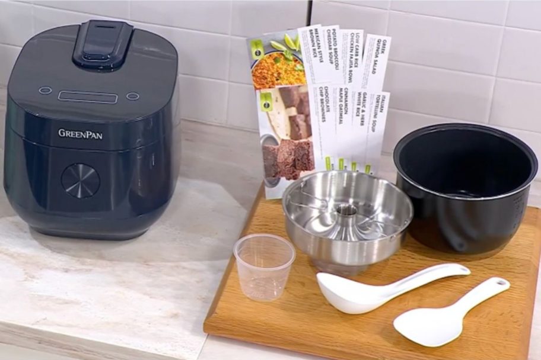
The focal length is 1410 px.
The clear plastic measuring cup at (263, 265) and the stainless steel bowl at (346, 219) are fourteen centimetres apart.
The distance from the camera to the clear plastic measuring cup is two hundred seven centimetres.
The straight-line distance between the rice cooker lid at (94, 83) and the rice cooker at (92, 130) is ten centimetres.
